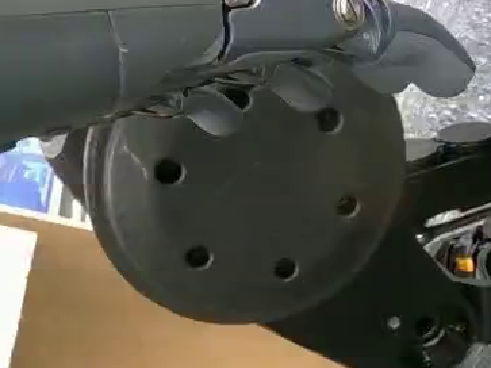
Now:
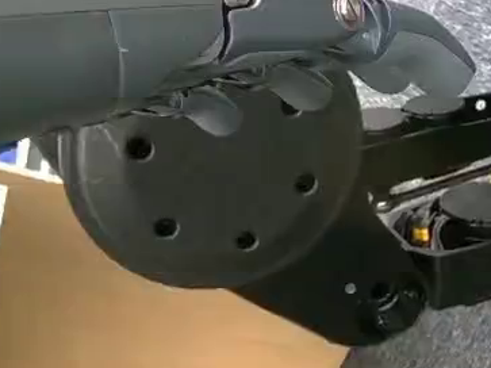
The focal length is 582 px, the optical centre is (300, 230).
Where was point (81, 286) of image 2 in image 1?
[111, 333]
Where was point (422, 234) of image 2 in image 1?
[466, 264]
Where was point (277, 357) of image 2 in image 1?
out of view
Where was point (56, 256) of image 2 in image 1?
[85, 303]
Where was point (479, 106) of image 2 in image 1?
out of view
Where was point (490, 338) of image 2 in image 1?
out of view
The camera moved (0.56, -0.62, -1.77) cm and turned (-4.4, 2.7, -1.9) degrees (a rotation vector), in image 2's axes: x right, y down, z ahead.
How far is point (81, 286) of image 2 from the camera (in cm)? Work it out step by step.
Same point in image 1: (111, 333)
Lens distortion: small
With the camera's turn undone = (111, 333) rotated by (4.4, -2.7, 1.9) degrees = (80, 282)
Disparity in y = 282 - 286 = -4 px, too small to triangulate
Depth: about 78.1 cm
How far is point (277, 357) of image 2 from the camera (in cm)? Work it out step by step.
Same point in image 1: out of view, so can't triangulate
Depth: about 96.1 cm
